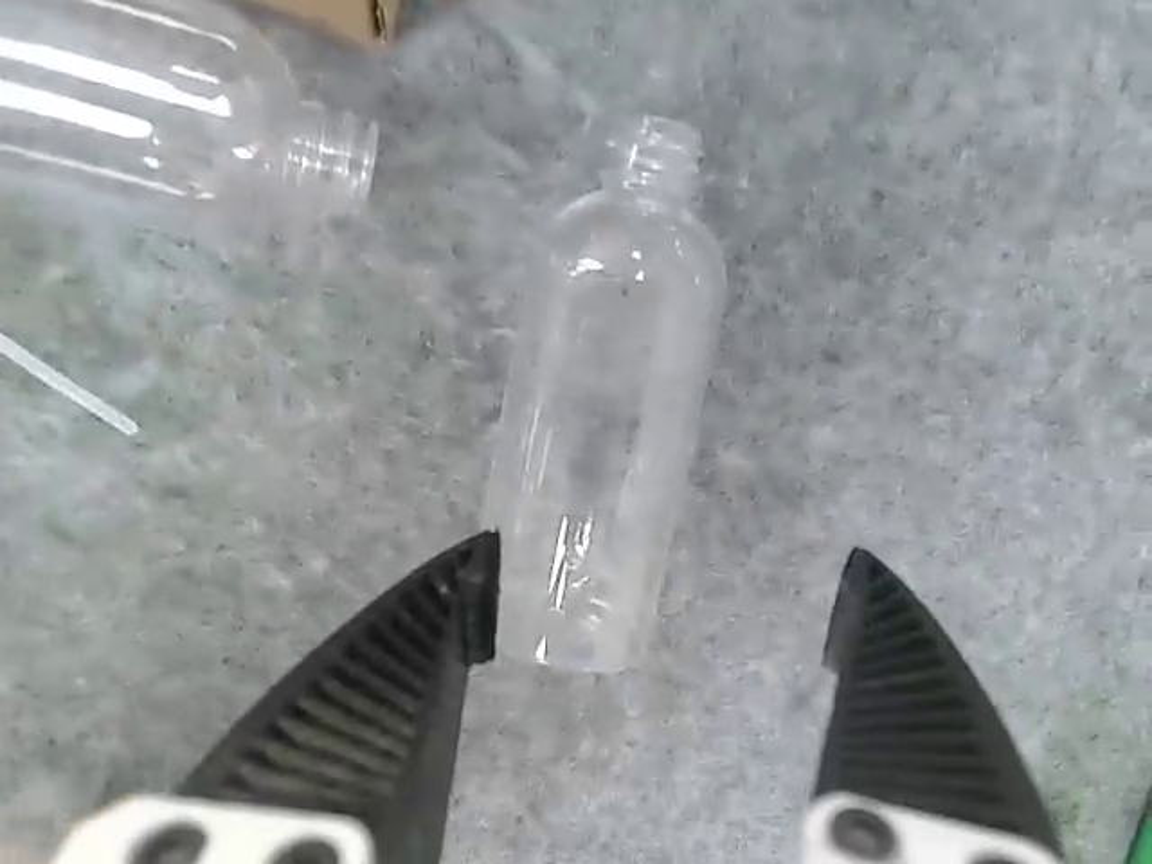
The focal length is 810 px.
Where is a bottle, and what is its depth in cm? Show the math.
Location: (621, 287)
Edges: (566, 668), (643, 117)
Size in the image = sqrt((643 - 566)**2 + (668 - 117)**2) = 556 px
Real size ~ 13.7 cm
Distance from the camera = focal length * real size / size in the image = 810 * 13.7 / 556 = 20.0 cm
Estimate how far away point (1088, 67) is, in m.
0.204
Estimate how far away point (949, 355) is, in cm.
21.3
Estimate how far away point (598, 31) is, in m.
0.181
